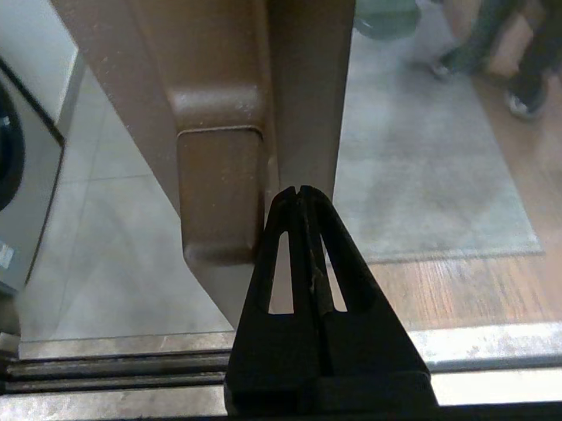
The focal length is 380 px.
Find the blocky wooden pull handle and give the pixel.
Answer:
[220,187]

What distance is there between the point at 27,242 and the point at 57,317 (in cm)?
26.6

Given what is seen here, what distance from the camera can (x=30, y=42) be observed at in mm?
1317

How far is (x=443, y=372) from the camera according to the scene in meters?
1.04

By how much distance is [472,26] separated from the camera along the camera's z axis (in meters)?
1.68

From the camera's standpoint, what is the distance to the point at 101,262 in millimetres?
1249

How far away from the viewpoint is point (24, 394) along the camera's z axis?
3.392 ft

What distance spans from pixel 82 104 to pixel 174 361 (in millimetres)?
1158

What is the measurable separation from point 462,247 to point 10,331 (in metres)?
1.43

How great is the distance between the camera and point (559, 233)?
46.94 inches

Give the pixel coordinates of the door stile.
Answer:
(309,88)

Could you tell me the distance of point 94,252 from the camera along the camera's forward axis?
126.6 centimetres

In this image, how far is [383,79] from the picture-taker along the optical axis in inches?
61.22

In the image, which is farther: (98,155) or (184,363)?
(98,155)

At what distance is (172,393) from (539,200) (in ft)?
4.21

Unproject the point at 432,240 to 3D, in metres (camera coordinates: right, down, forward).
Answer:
(0.482, 0.097, 1.222)

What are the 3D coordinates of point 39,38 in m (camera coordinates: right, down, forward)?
(-0.913, -0.651, 1.378)
